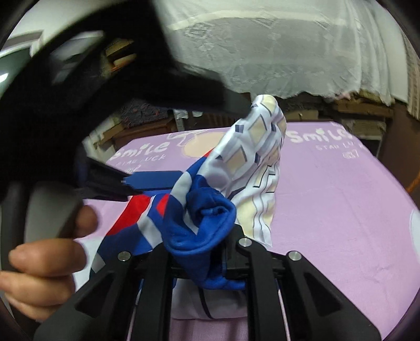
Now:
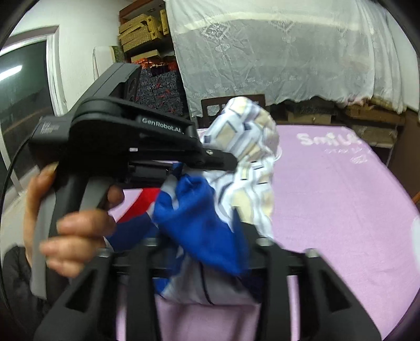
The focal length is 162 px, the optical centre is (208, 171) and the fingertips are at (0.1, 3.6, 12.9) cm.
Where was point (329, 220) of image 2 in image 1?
[321, 219]
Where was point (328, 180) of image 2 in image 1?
[321, 178]
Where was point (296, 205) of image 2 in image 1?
[289, 206]
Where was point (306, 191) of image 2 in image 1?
[299, 191]
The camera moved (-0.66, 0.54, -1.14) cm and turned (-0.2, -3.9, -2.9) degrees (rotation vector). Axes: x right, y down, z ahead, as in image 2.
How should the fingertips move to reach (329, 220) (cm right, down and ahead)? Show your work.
In image 1: (321, 219)
Lens distortion: too large to triangulate
Depth ~ 17.6 cm
Right of the camera ~ 17.4 cm
Down from the camera ~ 7.0 cm
From the fingertips = (right, down, depth) - fingertips = (17.4, 7.0, 17.6) - (0.1, 3.6, 12.9) = (17.3, 3.4, 4.7) cm
Would closing now pinch that exact spot? no
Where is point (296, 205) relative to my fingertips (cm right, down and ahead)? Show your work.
In image 1: (289, 206)
Lens distortion: too large to triangulate
Depth ~ 21.7 cm
Right of the camera ~ 13.6 cm
Down from the camera ~ 5.1 cm
From the fingertips = (right, down, depth) - fingertips = (13.6, 5.1, 21.7) - (0.1, 3.6, 12.9) = (13.5, 1.5, 8.8) cm
Would closing now pinch that exact spot? no
